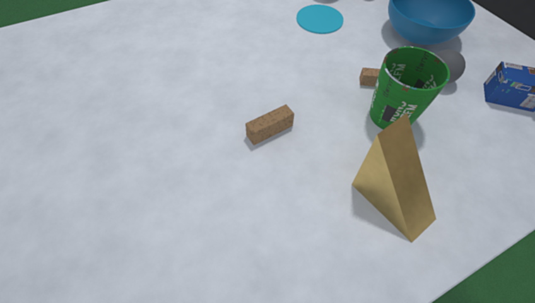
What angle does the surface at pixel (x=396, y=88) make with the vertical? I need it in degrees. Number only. 2
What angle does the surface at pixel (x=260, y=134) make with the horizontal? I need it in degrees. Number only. 89
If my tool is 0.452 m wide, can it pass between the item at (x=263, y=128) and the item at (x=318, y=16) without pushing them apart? No.
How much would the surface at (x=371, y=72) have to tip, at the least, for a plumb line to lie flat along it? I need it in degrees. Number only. 89
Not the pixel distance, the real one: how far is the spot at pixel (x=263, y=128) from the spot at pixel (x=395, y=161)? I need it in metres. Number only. 0.184
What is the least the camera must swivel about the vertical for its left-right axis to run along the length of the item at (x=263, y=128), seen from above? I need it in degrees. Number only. 32
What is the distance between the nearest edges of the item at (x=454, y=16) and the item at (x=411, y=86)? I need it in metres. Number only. 0.123
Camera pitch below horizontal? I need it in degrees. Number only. 56
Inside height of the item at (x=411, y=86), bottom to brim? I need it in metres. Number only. 0.096
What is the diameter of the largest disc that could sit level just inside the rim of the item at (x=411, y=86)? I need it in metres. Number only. 0.082
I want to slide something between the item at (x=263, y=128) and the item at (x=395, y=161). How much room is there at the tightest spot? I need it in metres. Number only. 0.128
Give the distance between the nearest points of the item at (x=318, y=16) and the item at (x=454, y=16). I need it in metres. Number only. 0.085
